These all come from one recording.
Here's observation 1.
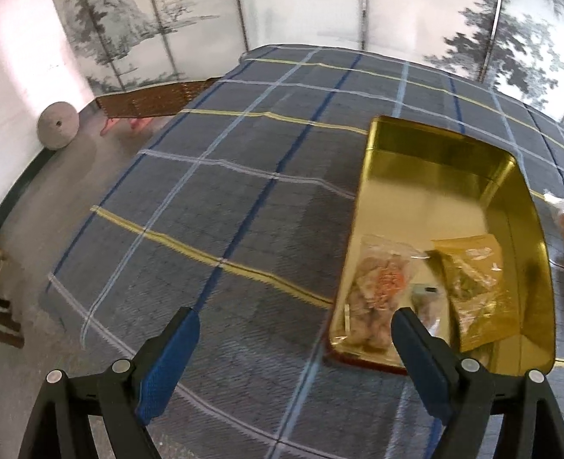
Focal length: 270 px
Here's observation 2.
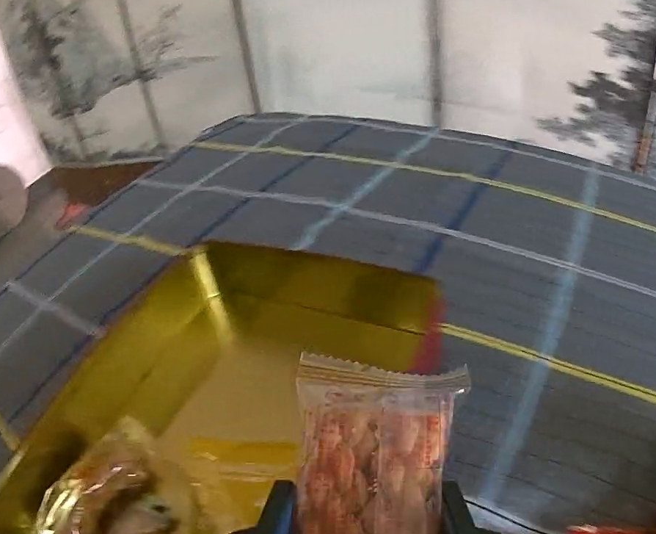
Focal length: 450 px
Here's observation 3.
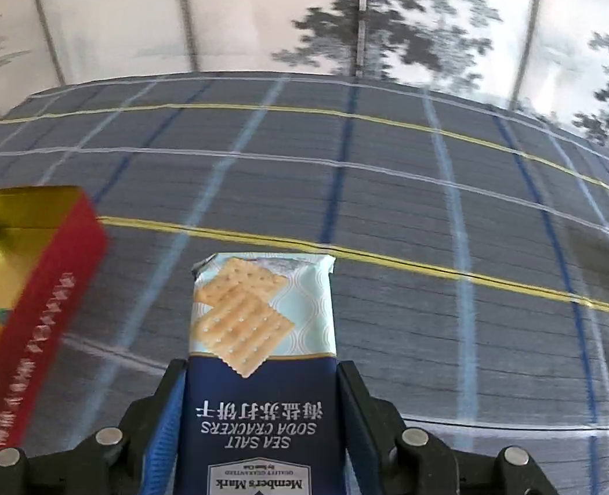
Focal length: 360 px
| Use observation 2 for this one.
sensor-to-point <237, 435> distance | 232 mm |
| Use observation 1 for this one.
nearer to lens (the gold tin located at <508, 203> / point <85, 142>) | the gold tin located at <508, 203> |
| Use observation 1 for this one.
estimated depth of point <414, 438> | 122 mm |
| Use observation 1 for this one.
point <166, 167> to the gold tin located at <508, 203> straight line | 408 mm |
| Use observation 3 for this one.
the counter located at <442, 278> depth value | 231 mm |
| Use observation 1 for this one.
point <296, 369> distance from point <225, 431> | 70 mm |
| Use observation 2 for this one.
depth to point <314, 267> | 278 mm |
